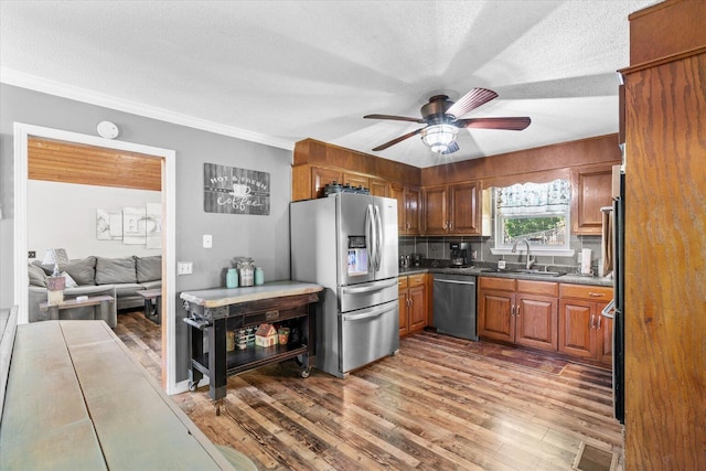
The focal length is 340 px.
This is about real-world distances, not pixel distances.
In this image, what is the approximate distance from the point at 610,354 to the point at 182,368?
392cm

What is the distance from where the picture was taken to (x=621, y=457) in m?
2.00

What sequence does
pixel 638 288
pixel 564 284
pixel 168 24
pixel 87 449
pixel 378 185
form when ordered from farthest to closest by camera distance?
1. pixel 378 185
2. pixel 564 284
3. pixel 168 24
4. pixel 638 288
5. pixel 87 449

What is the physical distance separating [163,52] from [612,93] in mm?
2952

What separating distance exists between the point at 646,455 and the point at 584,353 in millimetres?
2425

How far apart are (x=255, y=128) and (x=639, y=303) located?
3062 mm

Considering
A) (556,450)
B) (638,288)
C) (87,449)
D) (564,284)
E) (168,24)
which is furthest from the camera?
(564,284)

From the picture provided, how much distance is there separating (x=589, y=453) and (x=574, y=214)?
99.6 inches

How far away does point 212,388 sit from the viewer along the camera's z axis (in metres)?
2.54

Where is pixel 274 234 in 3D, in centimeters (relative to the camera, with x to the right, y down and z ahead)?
(-82, -1, 354)

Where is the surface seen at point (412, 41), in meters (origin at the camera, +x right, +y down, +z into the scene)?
(0.31, -1.02, 1.78)

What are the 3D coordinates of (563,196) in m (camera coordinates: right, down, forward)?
(2.52, -0.46, 4.06)

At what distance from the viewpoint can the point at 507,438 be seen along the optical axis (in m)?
2.17

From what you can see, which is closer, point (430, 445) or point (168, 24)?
point (168, 24)

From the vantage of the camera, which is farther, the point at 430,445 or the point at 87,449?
the point at 430,445

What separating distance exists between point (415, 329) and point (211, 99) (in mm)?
3393

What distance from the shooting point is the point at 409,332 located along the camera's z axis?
4.25 m

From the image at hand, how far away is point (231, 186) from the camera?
10.6 feet

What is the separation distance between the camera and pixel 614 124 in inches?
123

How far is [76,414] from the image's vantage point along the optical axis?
0.81 metres

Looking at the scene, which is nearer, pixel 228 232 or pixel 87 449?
pixel 87 449

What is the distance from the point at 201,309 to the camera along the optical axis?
104 inches

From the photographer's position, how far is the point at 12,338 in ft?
4.17
